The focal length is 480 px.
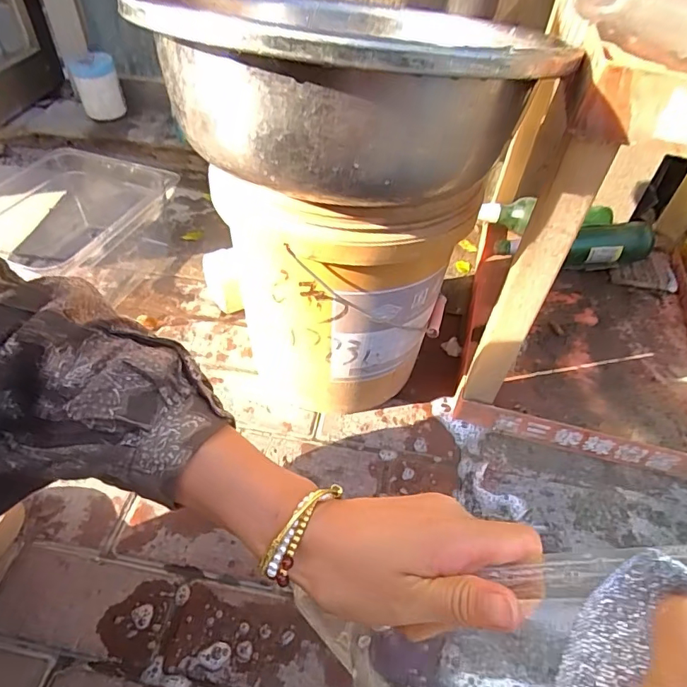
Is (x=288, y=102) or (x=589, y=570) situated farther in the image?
(x=288, y=102)

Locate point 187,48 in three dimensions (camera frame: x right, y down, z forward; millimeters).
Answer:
(-113, -211, 355)

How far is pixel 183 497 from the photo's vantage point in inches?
9.88

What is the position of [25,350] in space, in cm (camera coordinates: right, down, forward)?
(-16.7, 0.4, 24.6)

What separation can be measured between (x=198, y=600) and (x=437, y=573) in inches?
15.41

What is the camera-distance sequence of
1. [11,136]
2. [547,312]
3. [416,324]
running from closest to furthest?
1. [416,324]
2. [547,312]
3. [11,136]

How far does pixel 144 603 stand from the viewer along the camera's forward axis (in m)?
0.490

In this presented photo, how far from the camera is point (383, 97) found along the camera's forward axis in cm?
32.7

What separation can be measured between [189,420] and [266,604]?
1.114 ft

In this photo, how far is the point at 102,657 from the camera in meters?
0.454

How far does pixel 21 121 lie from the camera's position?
3.716 feet

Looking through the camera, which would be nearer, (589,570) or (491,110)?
(589,570)

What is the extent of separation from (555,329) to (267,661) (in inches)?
24.98

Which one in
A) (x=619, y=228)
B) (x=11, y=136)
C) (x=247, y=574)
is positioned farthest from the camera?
(x=11, y=136)

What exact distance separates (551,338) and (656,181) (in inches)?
19.96

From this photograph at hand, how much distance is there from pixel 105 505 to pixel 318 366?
0.311 meters

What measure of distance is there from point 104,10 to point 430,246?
3.555 ft

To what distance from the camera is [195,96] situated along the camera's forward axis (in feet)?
1.252

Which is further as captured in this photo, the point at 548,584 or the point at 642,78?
the point at 642,78

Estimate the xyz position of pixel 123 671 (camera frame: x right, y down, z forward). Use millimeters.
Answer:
(-218, 326, 447)

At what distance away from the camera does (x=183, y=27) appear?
325 mm

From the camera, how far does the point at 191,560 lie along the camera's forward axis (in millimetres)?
526

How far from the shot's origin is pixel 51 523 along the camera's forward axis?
1.785ft
